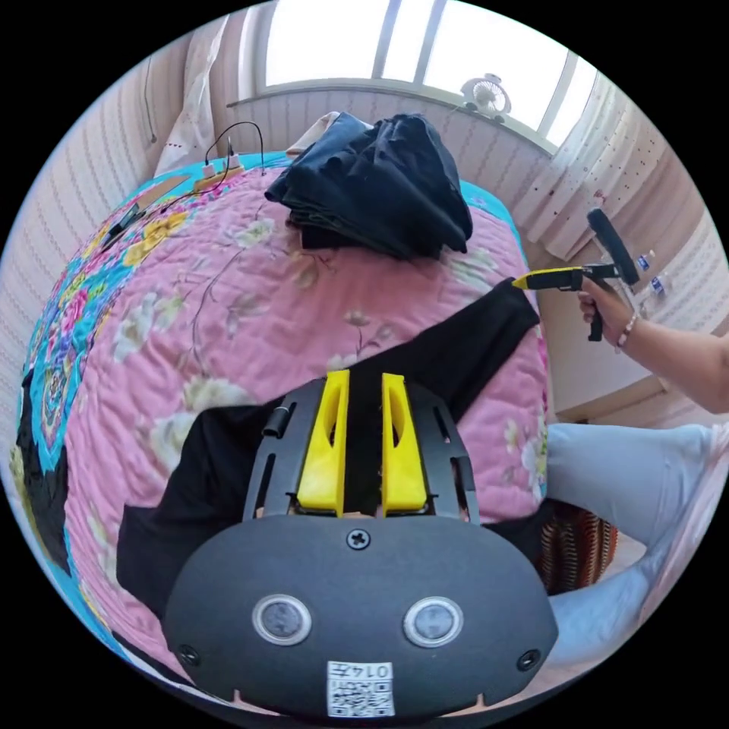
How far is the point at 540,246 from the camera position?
49.37 inches

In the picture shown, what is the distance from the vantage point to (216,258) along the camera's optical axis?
1.224 ft

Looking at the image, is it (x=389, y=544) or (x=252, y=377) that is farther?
(x=252, y=377)

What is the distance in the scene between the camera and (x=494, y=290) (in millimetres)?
430

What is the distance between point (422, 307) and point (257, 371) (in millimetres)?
306

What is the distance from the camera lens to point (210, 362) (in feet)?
0.966

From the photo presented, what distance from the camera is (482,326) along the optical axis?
379 mm

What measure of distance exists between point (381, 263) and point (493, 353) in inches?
11.23

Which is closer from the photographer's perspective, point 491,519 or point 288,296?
point 491,519

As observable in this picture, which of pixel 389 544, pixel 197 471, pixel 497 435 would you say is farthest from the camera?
pixel 497 435

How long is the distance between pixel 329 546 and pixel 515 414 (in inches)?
15.49

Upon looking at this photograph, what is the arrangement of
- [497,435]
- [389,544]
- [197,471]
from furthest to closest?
[497,435] → [197,471] → [389,544]

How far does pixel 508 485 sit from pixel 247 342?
0.488 meters

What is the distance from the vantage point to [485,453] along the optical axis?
0.957 feet

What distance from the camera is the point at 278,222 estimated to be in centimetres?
43.8

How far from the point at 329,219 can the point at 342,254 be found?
78 millimetres

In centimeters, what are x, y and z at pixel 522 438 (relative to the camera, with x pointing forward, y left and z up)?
(31.1, -27.7, -11.8)

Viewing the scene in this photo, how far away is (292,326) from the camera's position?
0.336 m

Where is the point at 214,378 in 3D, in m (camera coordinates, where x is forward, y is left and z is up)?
(0.288, 0.243, -0.010)

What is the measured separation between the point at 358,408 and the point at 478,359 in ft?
0.753

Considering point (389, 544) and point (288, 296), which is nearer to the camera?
point (389, 544)

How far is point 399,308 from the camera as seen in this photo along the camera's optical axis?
369 mm

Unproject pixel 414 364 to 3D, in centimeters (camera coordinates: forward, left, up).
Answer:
(33.0, -7.4, 1.1)
